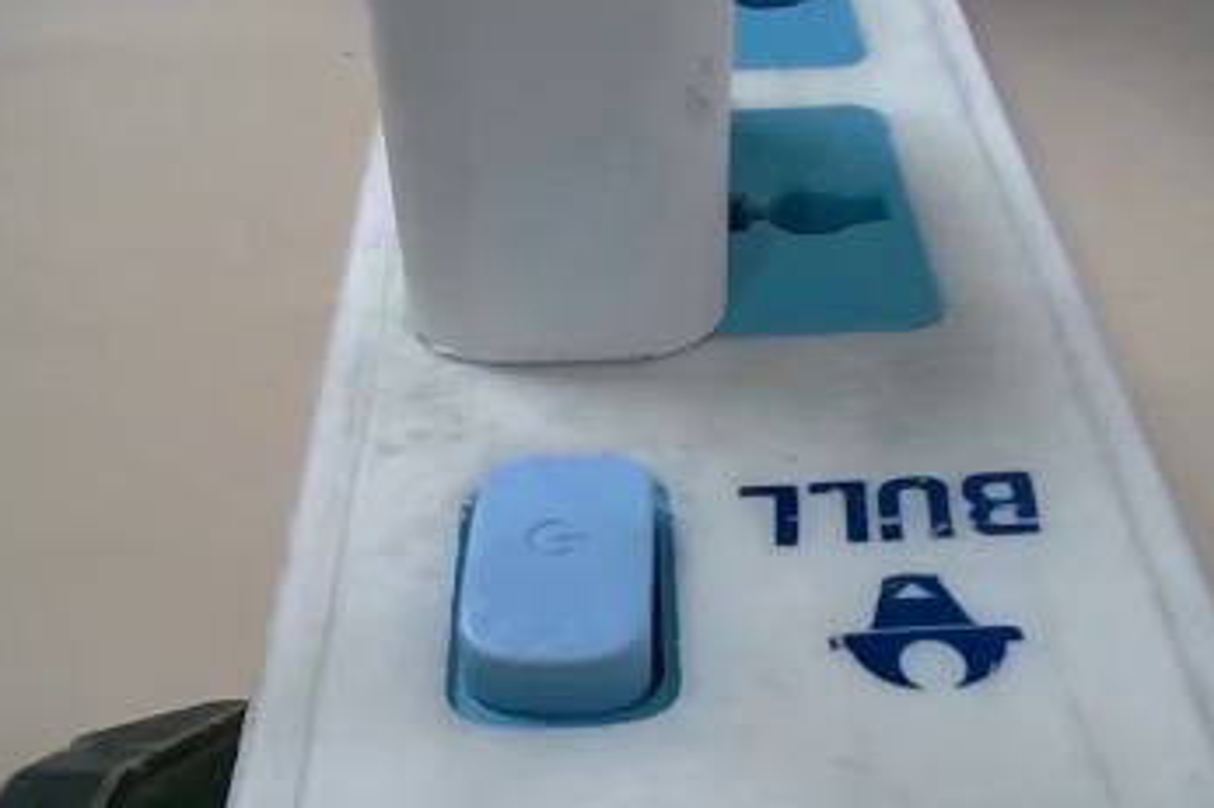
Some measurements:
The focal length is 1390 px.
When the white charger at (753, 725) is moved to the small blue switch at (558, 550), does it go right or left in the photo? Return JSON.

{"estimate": "left"}

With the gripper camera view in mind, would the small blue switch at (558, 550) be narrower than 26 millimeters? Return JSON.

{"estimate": true}

